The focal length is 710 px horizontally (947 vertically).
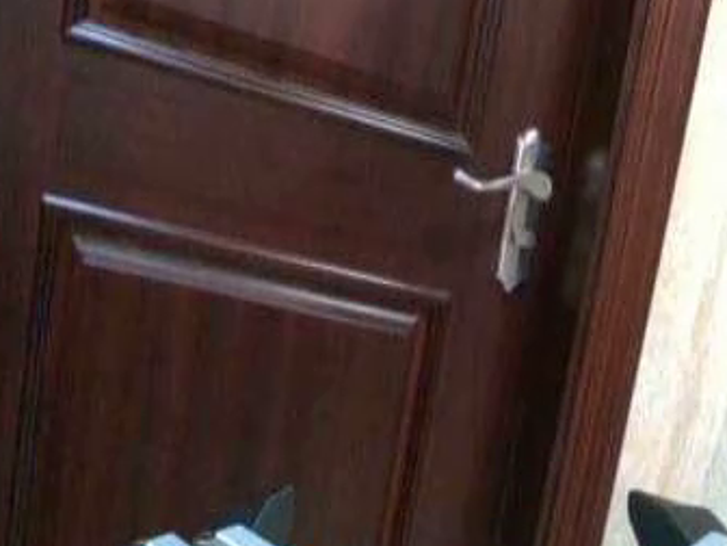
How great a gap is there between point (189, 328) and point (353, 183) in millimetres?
213

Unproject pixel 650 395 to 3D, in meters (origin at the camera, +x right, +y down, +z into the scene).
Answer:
(0.319, 0.102, 0.763)

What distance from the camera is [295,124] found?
2.513 ft

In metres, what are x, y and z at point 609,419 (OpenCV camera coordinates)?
(0.266, 0.119, 0.746)

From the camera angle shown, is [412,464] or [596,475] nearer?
[596,475]

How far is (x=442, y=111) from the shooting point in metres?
0.790

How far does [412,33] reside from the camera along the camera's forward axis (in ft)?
2.538

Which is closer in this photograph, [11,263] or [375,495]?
[11,263]

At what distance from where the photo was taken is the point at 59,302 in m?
0.757

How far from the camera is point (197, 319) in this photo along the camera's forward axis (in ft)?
2.560

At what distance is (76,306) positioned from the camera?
2.491ft

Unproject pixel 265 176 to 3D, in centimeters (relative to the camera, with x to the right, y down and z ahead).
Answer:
(-10.4, -7.7, 76.8)

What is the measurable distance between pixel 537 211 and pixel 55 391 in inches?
21.60

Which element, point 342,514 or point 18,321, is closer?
point 18,321

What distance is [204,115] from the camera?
0.750 metres

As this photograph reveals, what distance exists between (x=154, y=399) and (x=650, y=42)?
0.598 meters

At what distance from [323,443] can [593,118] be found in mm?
416

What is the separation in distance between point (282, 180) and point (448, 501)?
352 millimetres

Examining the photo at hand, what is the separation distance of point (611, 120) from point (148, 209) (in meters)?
0.496

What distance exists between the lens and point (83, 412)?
77.8 cm

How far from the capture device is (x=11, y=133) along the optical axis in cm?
72.7
